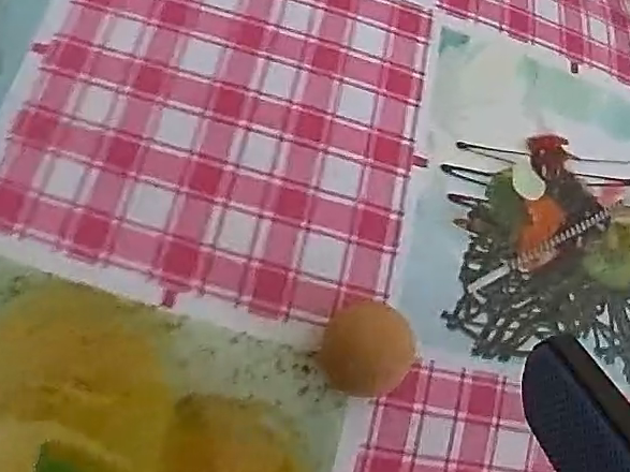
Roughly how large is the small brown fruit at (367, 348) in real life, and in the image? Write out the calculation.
Physical size ~ 2.6 cm
Edges: (346, 393), (389, 305)
Size in the image = sqrt((389 - 346)**2 + (393 - 305)**2) = 98 px
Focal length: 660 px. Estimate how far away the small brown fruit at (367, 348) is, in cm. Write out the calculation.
Depth = focal length * physical size / size in the image = 660 * 2.6 / 98 = 17.5 cm
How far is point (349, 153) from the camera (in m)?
0.210
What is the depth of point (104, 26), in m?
0.216
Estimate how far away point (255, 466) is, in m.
0.164
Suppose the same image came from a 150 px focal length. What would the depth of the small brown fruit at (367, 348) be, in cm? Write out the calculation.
Depth = focal length * physical size / size in the image = 150 * 2.6 / 98 = 4.0 cm
